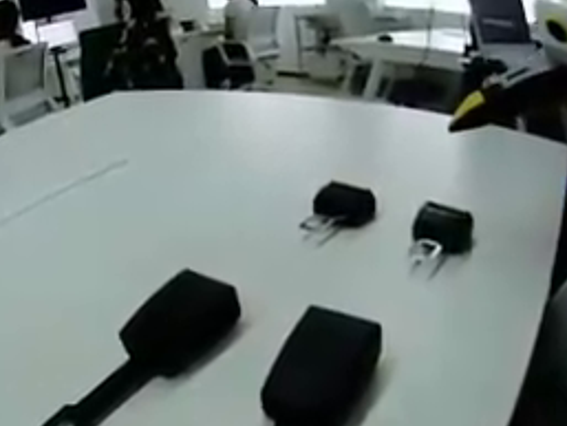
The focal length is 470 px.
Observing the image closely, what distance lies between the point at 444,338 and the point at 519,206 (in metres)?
0.25

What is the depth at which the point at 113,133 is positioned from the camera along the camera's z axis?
0.82 m

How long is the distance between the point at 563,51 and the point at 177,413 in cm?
39.9

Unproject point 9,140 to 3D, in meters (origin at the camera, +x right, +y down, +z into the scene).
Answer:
(-0.599, -0.187, 0.914)

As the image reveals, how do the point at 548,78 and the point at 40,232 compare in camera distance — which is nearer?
the point at 548,78

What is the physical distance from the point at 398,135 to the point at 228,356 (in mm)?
498

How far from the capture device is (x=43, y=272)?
0.39 m

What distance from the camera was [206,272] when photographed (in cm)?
37.8

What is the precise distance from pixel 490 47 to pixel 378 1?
3.76 metres

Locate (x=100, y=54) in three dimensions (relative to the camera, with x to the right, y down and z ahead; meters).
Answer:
(-1.088, -1.032, 2.649)

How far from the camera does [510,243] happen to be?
0.40 meters

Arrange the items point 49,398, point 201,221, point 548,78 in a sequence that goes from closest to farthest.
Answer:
point 49,398 < point 548,78 < point 201,221

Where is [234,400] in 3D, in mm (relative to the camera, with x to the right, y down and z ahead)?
(-27, 108, 254)

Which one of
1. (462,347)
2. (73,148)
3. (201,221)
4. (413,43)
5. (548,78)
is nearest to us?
(462,347)

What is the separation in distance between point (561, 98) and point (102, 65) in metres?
2.78

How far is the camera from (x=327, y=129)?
2.393 ft

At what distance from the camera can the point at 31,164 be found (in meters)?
0.72

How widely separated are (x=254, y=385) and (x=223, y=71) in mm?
4054

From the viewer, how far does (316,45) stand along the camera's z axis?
4.32 metres

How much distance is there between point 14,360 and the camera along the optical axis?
0.938ft

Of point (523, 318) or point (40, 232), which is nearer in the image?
point (523, 318)

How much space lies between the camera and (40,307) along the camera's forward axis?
344mm

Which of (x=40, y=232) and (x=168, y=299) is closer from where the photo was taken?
(x=168, y=299)
